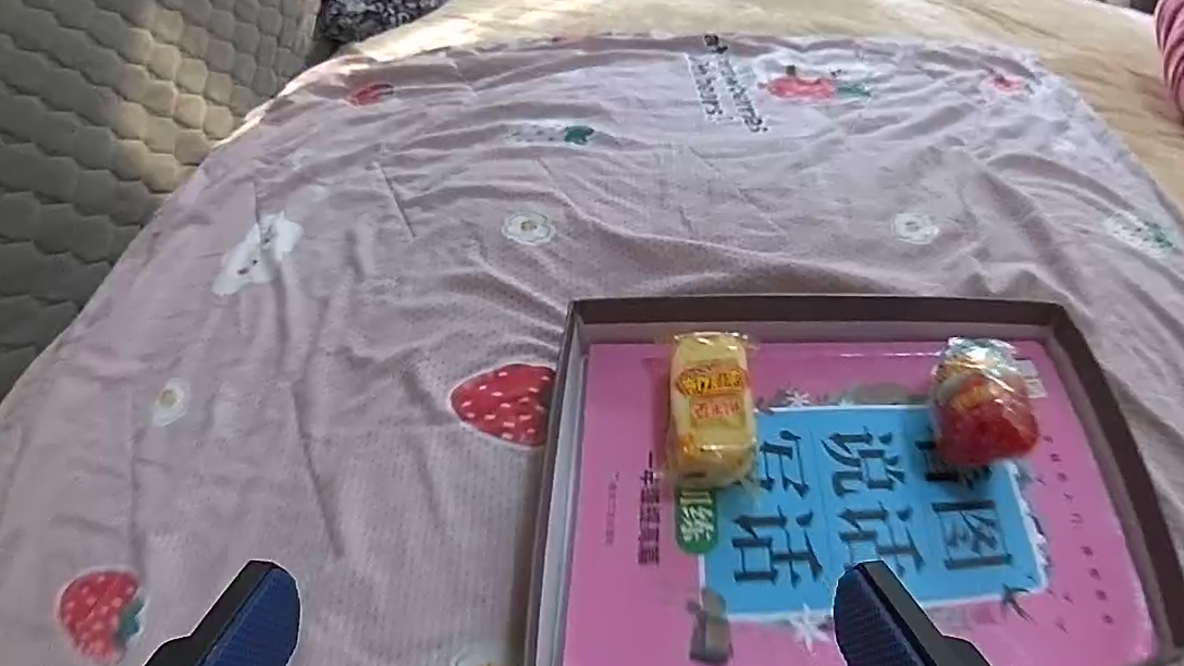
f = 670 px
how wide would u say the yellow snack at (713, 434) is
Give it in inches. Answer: 1.6
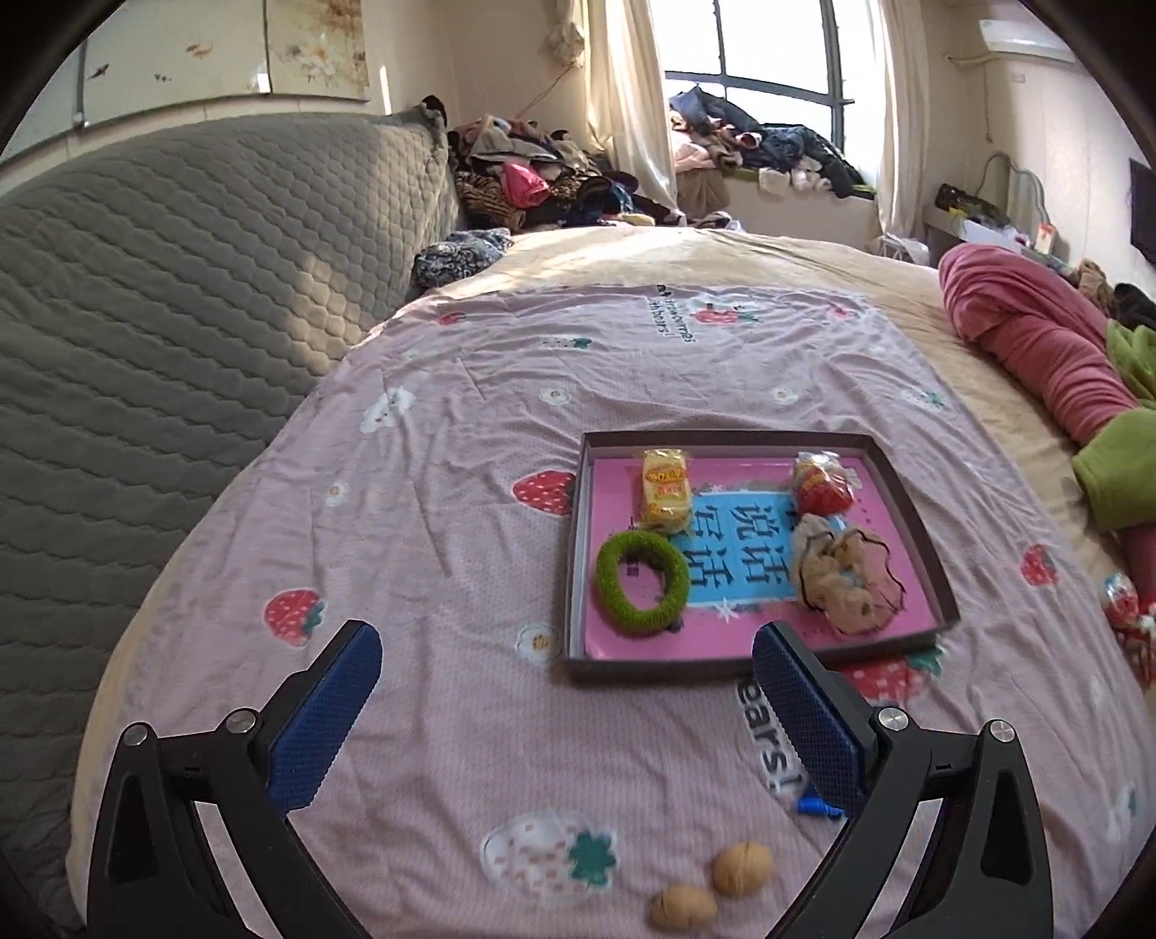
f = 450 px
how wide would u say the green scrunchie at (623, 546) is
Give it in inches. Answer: 2.7
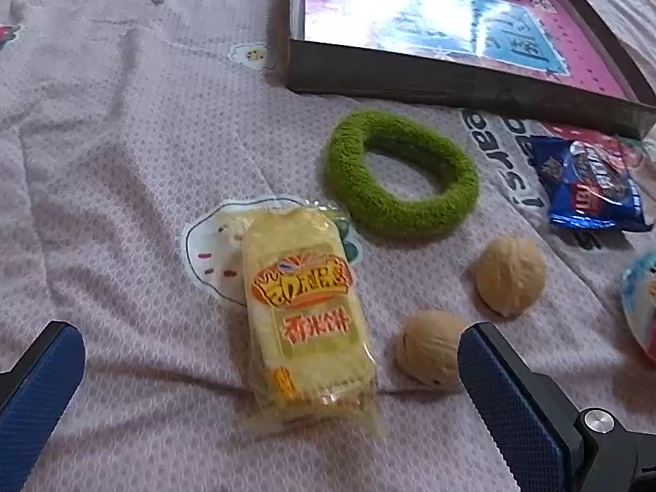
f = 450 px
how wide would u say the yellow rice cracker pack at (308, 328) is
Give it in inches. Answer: 1.5
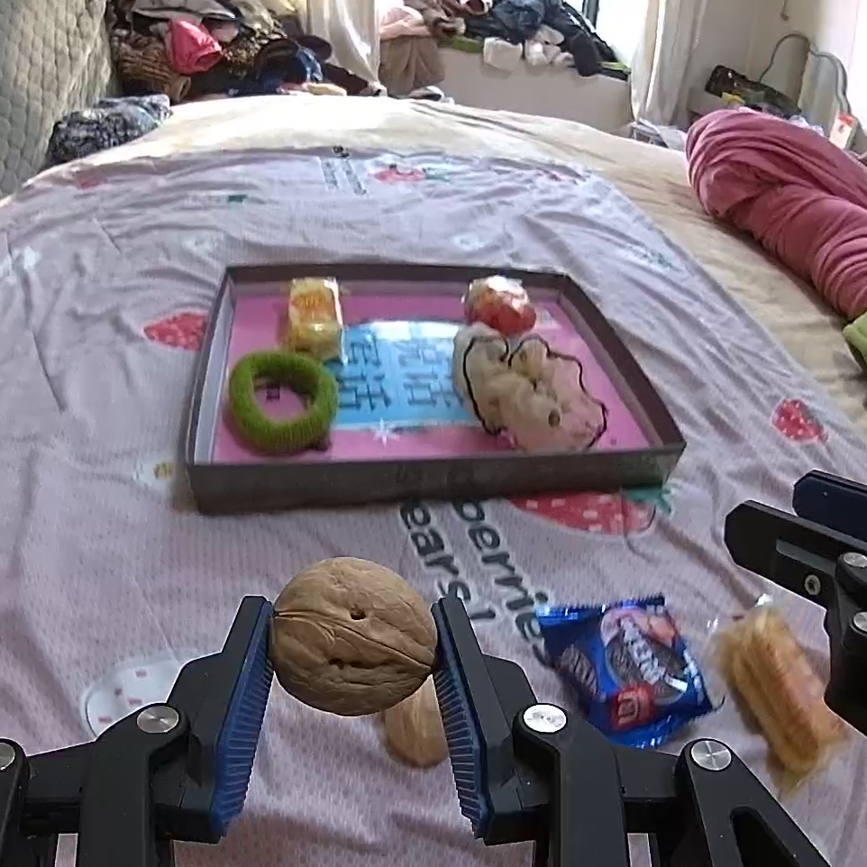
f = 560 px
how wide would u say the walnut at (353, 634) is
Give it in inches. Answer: 1.3
